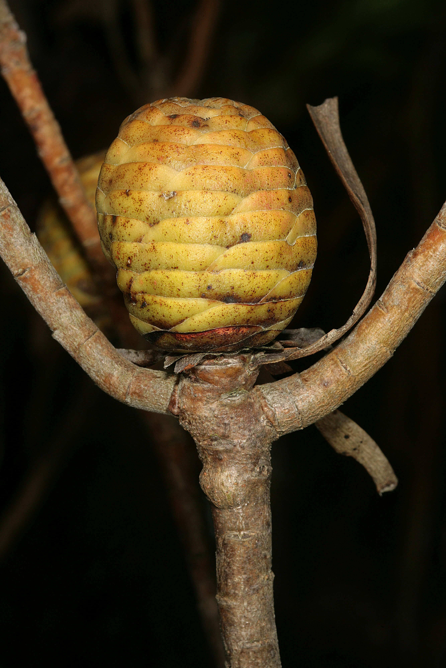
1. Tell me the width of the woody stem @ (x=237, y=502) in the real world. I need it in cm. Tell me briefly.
Measured across, the woody stem @ (x=237, y=502) comes to 0.8 centimeters.
